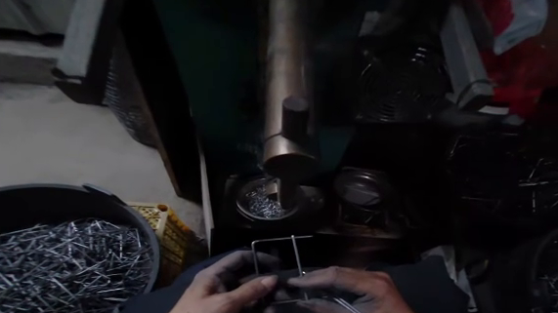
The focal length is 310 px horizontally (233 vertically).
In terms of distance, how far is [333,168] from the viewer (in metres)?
0.791

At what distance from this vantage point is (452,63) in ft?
1.210

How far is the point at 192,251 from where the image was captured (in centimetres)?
96.6

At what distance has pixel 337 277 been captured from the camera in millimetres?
260

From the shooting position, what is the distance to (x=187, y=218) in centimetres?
102.5

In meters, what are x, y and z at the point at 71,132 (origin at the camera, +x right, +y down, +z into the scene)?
(-0.702, -0.081, 1.241)

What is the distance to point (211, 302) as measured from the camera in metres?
0.237

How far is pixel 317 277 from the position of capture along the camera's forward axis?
26.8cm

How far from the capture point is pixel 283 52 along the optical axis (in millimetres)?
287

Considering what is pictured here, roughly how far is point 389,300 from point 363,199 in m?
0.615

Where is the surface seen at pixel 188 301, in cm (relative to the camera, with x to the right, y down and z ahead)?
(-8.3, 16.6, 24.6)

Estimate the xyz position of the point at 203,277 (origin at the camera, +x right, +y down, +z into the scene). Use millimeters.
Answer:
(-74, 148, 271)

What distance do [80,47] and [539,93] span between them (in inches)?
33.99

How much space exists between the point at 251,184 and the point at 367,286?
0.598 metres

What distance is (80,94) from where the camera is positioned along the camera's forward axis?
33.4 centimetres

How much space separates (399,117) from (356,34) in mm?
167
